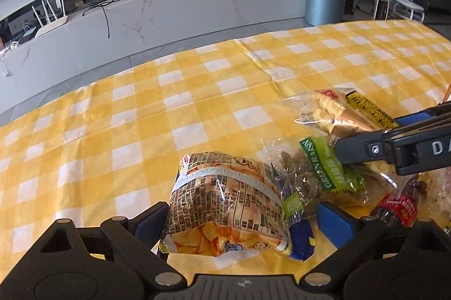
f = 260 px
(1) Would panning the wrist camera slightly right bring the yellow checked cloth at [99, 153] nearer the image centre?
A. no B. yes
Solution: A.
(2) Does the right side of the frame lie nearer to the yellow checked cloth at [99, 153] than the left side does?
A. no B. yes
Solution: A.
